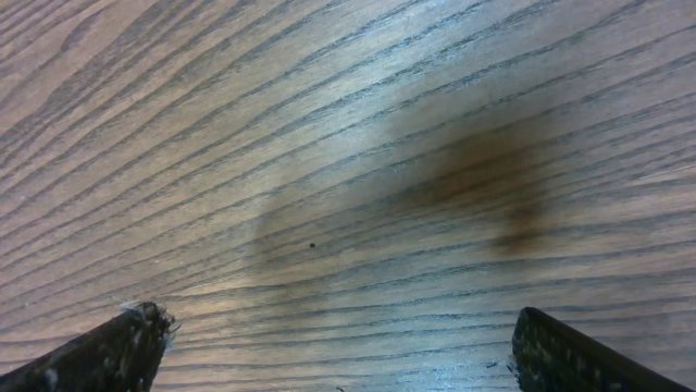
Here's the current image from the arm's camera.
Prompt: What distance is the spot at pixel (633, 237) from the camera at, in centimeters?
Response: 10.9 cm

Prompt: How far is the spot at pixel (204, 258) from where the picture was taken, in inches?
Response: 6.0 in

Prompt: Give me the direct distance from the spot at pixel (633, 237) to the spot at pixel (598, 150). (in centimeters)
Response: 3.0 cm

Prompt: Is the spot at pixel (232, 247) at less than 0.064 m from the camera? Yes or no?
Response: no

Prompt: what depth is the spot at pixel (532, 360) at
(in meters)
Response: 0.086 m

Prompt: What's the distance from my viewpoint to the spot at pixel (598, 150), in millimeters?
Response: 107 mm

